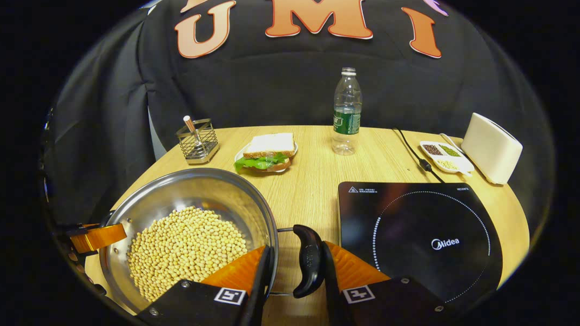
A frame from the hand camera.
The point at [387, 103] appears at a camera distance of 0.528 metres.
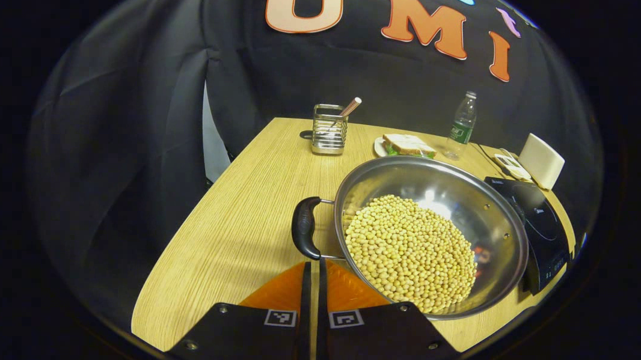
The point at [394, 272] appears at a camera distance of 0.163 metres.
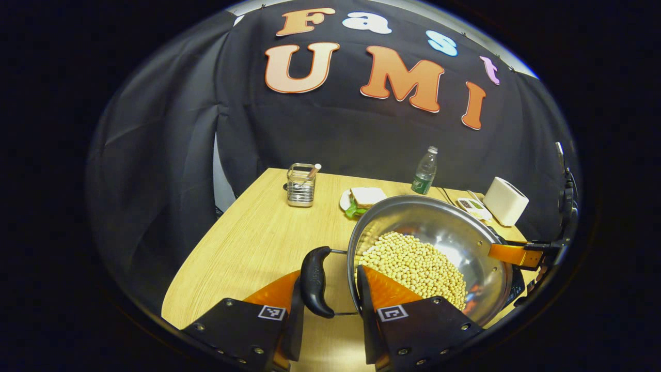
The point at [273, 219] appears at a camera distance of 0.350 metres.
